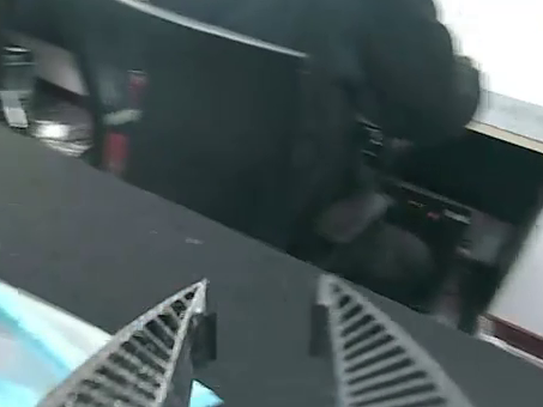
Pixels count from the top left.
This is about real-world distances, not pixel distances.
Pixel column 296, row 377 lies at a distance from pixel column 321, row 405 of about 2.8 centimetres.
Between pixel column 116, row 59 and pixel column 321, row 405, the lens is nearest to pixel column 321, row 405.
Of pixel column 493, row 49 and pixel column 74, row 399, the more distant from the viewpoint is pixel column 493, row 49.
